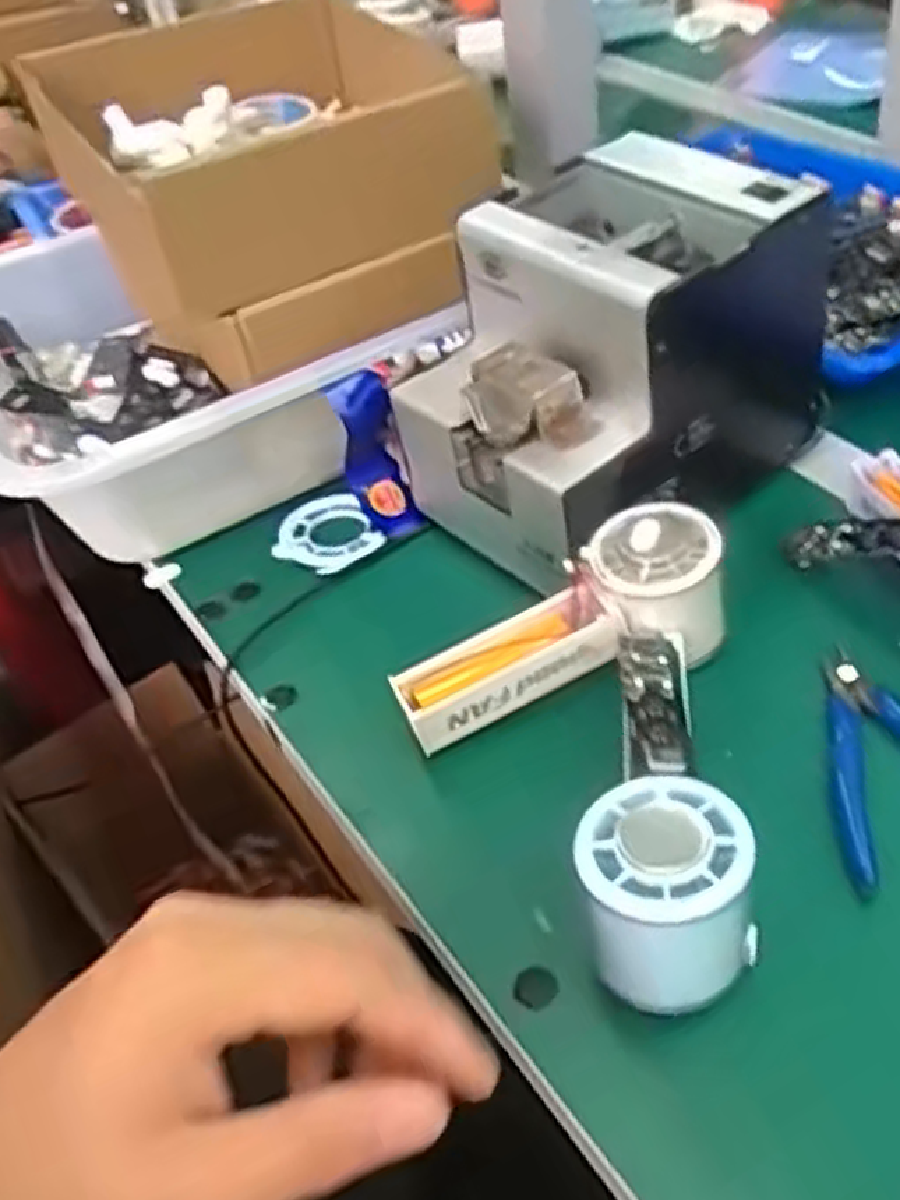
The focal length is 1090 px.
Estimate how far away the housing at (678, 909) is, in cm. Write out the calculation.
Edges: (666, 774), (666, 1016)
Real size ~ 8.2 cm
Size in the image = 1016 - 774 = 242 px
Distance = focal length * real size / size in the image = 1090 * 8.2 / 242 = 36.9 cm
